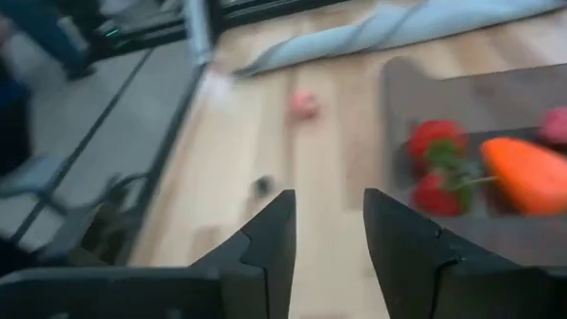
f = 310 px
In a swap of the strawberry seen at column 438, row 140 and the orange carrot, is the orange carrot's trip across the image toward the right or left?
left

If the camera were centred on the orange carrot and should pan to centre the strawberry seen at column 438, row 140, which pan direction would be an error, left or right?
right

